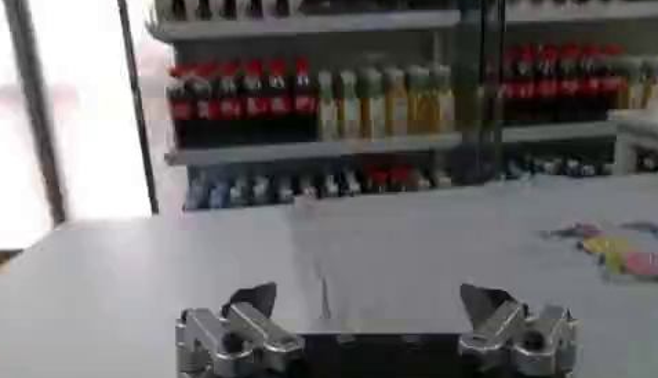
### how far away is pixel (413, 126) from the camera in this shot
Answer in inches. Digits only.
55.0

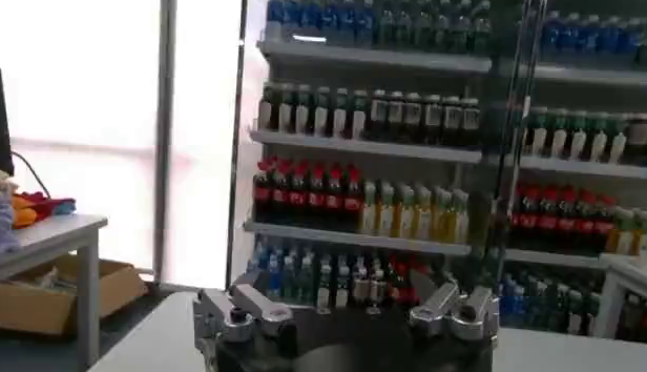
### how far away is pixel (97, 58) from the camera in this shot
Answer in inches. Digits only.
78.9

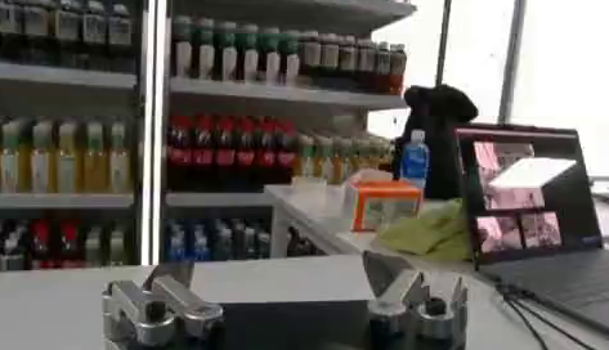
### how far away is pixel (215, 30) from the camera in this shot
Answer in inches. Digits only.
53.0

